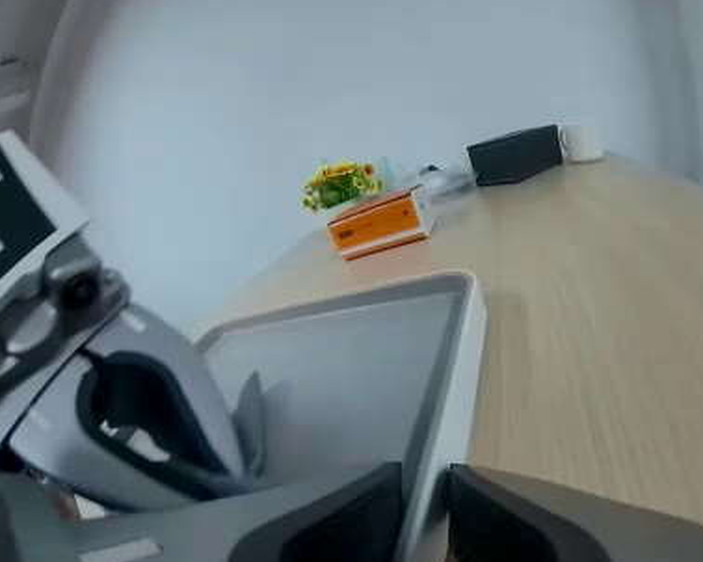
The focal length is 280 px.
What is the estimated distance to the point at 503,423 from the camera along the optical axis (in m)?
0.110

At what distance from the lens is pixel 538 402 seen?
0.108 m

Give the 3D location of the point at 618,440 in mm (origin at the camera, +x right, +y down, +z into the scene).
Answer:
(105, 63, 68)

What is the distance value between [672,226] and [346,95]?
89.2cm

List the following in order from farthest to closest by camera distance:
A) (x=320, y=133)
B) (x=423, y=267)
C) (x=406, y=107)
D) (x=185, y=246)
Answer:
(x=185, y=246) > (x=320, y=133) > (x=406, y=107) > (x=423, y=267)

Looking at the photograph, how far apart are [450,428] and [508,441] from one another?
0.094 ft

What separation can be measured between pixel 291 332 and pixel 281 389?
0.090 meters

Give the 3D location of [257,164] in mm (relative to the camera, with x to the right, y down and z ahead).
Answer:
(-352, -424, 1047)

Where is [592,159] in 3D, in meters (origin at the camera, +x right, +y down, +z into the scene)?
(0.518, -0.309, 0.478)

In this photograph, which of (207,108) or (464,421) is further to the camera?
(207,108)

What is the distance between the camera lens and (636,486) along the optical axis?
4.9 centimetres

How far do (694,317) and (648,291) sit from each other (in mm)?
39

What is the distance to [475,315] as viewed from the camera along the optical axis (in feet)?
0.536

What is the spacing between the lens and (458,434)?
10.8 centimetres

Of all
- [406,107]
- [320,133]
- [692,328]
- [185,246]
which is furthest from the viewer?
[185,246]

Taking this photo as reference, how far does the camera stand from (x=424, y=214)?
1.419 feet

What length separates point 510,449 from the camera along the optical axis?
0.096m

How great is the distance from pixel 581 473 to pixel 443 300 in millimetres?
150

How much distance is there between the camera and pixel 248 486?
0.107 metres

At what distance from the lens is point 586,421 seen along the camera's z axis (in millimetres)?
84

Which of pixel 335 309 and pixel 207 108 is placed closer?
pixel 335 309

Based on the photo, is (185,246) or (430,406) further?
(185,246)
